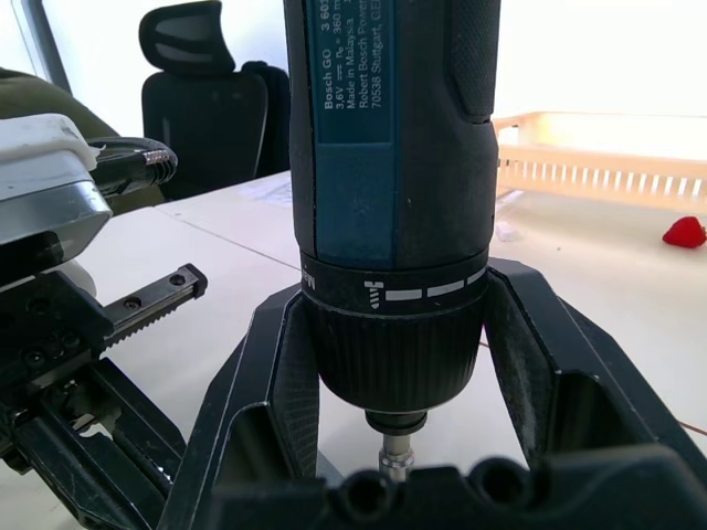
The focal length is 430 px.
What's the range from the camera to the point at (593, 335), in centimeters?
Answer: 6.5
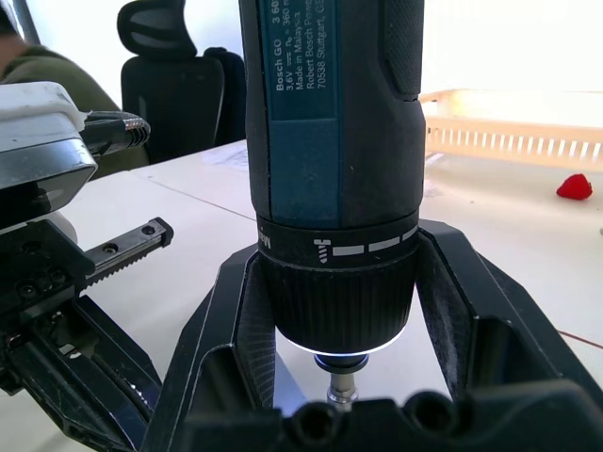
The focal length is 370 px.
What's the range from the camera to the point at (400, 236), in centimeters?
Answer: 7.6
